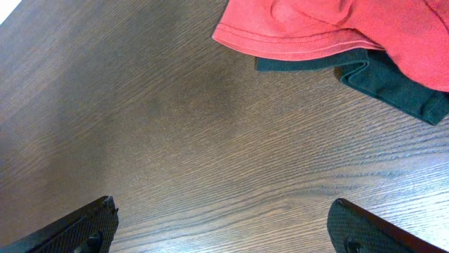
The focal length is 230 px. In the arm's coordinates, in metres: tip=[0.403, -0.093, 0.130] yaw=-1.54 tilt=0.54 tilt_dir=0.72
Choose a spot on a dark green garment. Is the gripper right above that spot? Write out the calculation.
Dark green garment: at (372, 74)
Going straight down, the gripper lands at: (273, 158)
Offset right in the image ≈ 0.081 m
Offset up in the image ≈ 0.077 m
Image right, in the arm's axes = (cos(yaw), sin(yaw)) = (cos(-1.54), sin(-1.54)) = (0.031, -1.000)
Image up, in the arm's axes = (-sin(yaw), cos(yaw)) = (1.000, 0.031)
Move = offset right × image right + offset up × image up = 0.081 × (0.031, -1.000) + 0.077 × (1.000, 0.031) = (0.080, -0.079) m
Goal = tip + move = (0.403, -0.093) + (0.080, -0.079) = (0.483, -0.172) m
Length of the move = √(0.080² + (-0.079)²) = 0.112 m
Lined up (within 0.02 m)? 0.112 ≥ 0.02, so no
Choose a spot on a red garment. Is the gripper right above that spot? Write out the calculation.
Red garment: at (264, 29)
Going straight down, the gripper lands at: (273, 158)
Offset right in the image ≈ -0.008 m
Offset up in the image ≈ 0.124 m
Image right, in the arm's axes = (cos(yaw), sin(yaw)) = (cos(-1.54), sin(-1.54)) = (0.031, -1.000)
Image up, in the arm's axes = (-sin(yaw), cos(yaw)) = (1.000, 0.031)
Move = offset right × image right + offset up × image up = -0.008 × (0.031, -1.000) + 0.124 × (1.000, 0.031) = (0.124, 0.012) m
Goal = tip + move = (0.403, -0.093) + (0.124, 0.012) = (0.527, -0.081) m
Length of the move = √(0.124² + 0.012²) = 0.125 m
Lined up (within 0.02 m)? 0.125 ≥ 0.02, so no
